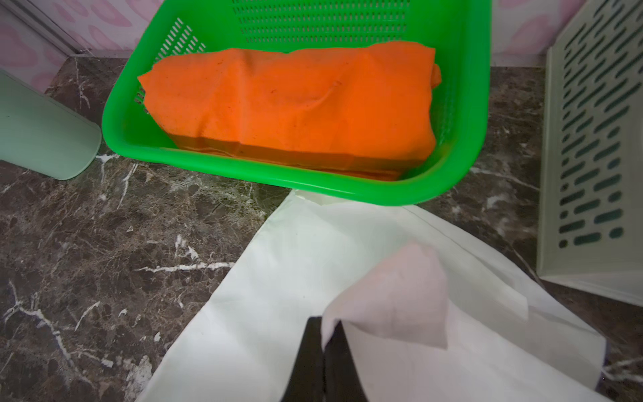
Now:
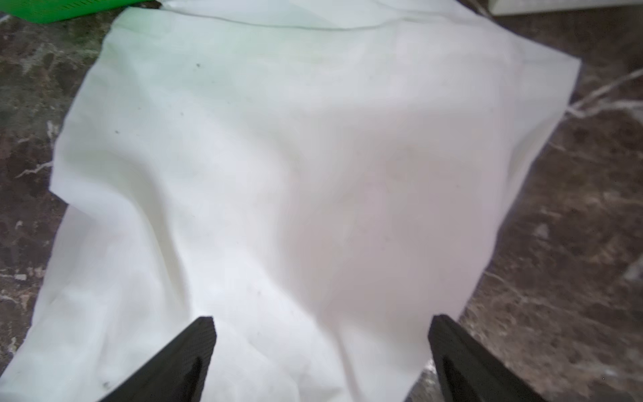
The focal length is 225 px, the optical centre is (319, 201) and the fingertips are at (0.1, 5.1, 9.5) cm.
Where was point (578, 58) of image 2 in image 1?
[604, 335]
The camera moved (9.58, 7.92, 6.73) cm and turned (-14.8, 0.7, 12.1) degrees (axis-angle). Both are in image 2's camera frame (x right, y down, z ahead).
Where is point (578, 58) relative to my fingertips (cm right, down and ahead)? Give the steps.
Same point in image 1: (604, 335)
Lens distortion: small, but non-square pixels can throw off triangulation
Depth: about 13.2 cm
Right of the camera: about 15.3 cm
Down from the camera: about -7.9 cm
From the fingertips = (right, down, depth) - fingertips = (15.3, -7.9, 13.2) - (0.1, 5.1, 9.5) = (15.2, -13.0, 3.7) cm
If I closed now, would that point be between the fingertips? no
